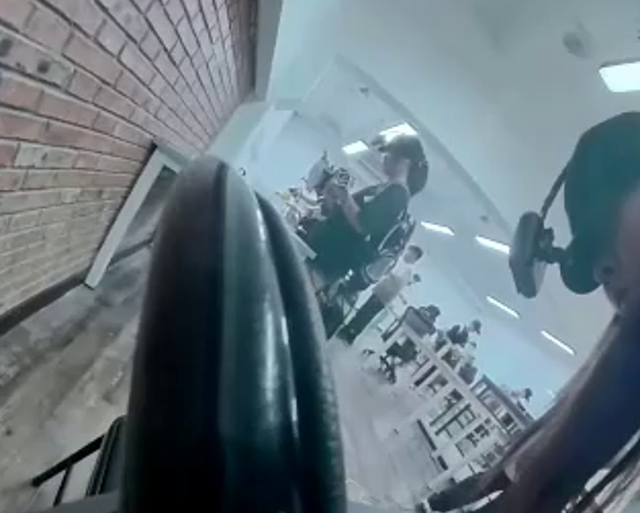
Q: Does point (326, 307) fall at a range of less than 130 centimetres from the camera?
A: No.
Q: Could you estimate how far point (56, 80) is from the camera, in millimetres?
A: 430 millimetres.
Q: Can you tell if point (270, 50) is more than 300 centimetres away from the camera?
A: No.
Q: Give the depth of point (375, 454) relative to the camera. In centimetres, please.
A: 199.8 centimetres.
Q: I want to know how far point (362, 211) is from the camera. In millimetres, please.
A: 1640 millimetres.
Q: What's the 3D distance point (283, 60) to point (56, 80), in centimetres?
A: 162.9 centimetres.
